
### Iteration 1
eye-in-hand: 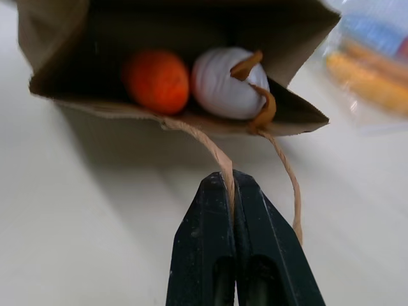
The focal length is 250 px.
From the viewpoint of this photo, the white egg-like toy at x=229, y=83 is seventeen centimetres away.
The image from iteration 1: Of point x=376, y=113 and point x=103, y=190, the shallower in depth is point x=103, y=190.
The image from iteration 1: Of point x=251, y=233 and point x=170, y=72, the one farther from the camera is point x=170, y=72.

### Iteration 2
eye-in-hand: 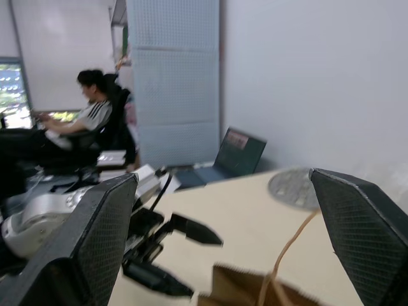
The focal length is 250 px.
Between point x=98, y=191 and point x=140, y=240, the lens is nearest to point x=98, y=191.
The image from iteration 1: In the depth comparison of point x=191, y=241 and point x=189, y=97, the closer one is point x=191, y=241.
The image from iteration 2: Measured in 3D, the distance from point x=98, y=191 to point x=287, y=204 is sixty-four centimetres.
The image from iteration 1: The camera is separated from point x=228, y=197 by seven centimetres.
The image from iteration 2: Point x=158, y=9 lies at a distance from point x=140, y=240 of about one hundred twenty-one centimetres.
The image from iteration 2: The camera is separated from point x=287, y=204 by sixty-five centimetres.
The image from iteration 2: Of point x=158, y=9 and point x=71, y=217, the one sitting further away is point x=158, y=9.
